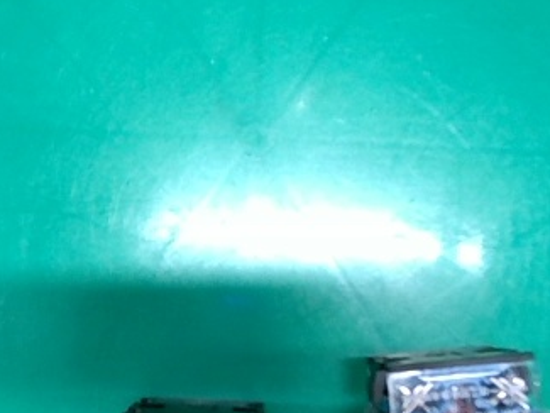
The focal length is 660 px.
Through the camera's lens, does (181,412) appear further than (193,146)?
No

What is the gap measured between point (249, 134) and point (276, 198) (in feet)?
0.061

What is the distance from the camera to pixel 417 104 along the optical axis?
0.178 m

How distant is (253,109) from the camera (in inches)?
6.93

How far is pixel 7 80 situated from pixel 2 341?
70 millimetres

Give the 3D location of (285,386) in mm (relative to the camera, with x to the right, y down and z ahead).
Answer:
(3, 47, 169)

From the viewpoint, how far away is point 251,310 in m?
0.171

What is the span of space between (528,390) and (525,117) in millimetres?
73

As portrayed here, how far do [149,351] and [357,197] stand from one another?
0.068 meters

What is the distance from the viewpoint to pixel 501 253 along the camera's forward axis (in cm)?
17.5

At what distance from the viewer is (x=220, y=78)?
177 mm

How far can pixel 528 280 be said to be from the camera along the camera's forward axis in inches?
6.85

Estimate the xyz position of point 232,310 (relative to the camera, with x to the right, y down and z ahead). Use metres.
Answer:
(-0.011, 0.027, 0.171)

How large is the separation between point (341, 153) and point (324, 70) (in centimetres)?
2.3

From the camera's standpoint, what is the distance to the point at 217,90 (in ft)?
0.578

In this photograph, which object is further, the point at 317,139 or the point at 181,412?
the point at 317,139

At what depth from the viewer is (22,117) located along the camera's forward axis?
0.570 ft

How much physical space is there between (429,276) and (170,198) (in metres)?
0.071

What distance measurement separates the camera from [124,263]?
0.171m

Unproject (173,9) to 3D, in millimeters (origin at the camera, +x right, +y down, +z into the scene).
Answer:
(-27, -52, 178)
